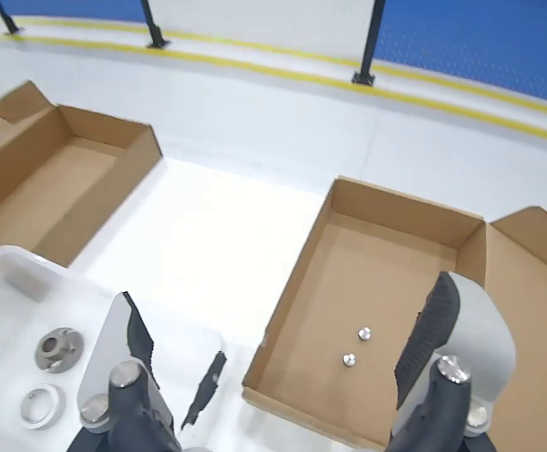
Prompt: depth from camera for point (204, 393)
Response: About 241 mm from the camera.

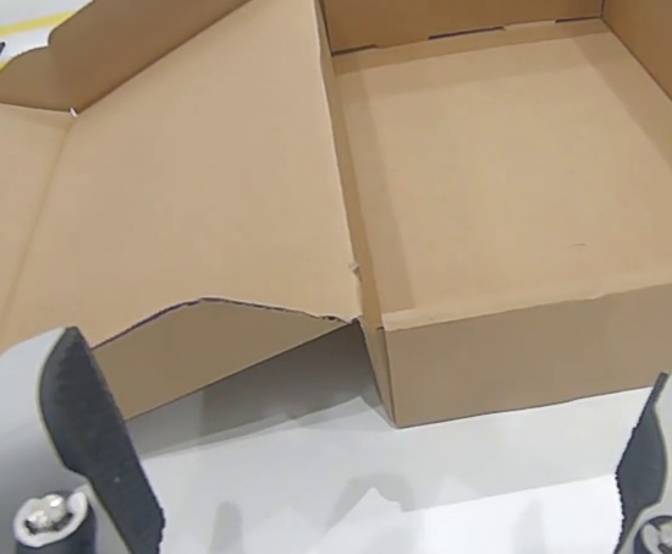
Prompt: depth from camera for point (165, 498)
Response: About 230 mm from the camera.

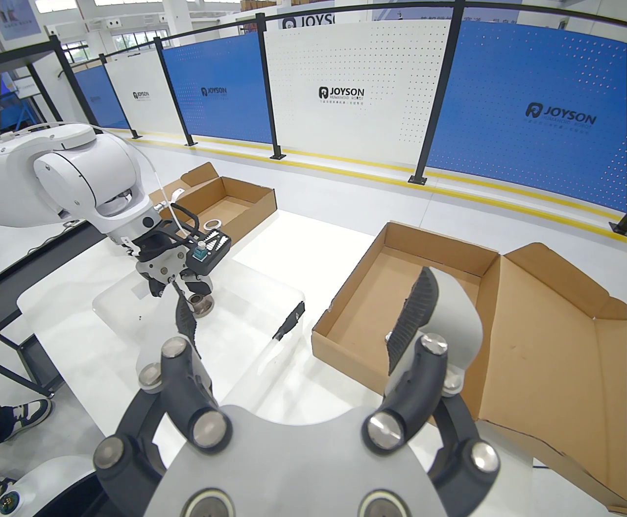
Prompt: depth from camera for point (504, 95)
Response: About 1302 mm from the camera.

